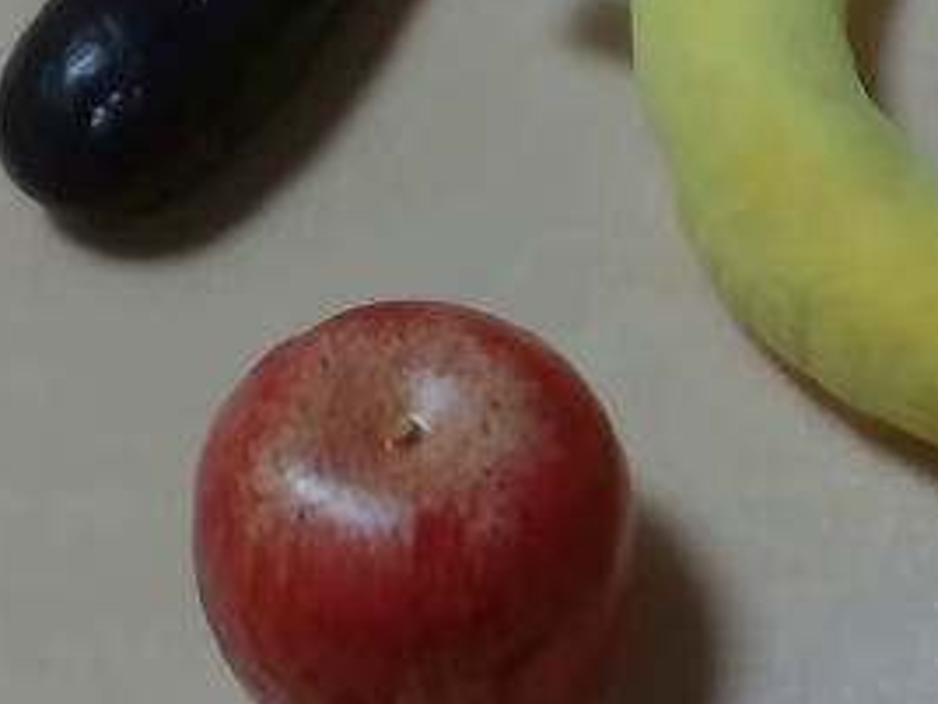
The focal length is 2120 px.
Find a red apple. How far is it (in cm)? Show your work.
Location: (411, 474)
Opposite edges: (194, 542), (628, 542)
Span in the image = 628 - 194 = 434 px
Real span ~ 6.9 cm
Distance from the camera = focal length * real span / span in the image = 2120 * 6.9 / 434 = 33.7 cm
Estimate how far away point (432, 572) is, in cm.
32.6
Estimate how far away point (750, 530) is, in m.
0.407
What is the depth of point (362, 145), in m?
0.458
